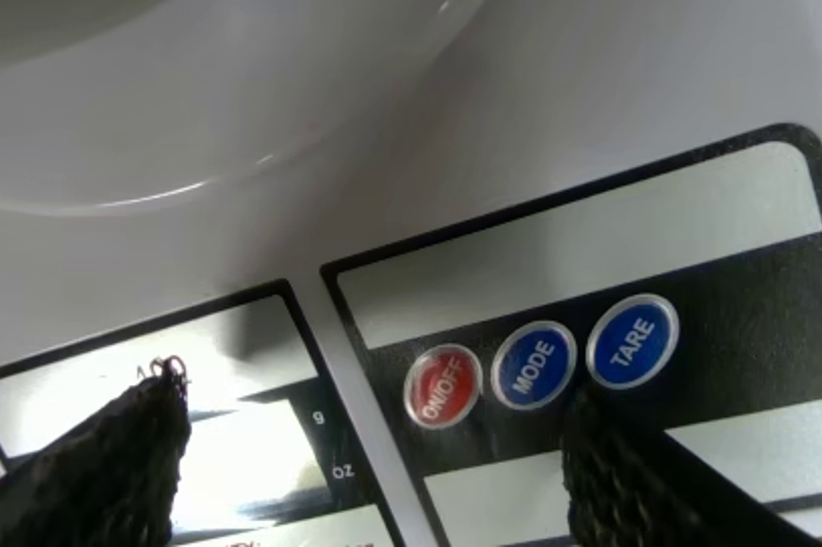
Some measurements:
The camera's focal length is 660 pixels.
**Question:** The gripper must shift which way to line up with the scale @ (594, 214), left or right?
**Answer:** right

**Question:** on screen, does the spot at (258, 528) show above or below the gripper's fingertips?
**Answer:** below

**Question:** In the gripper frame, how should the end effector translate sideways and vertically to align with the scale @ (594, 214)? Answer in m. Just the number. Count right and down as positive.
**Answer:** 0.029, -0.030

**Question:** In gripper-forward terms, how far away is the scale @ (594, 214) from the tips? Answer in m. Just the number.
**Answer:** 0.007

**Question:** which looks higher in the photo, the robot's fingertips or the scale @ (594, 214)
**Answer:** the scale @ (594, 214)

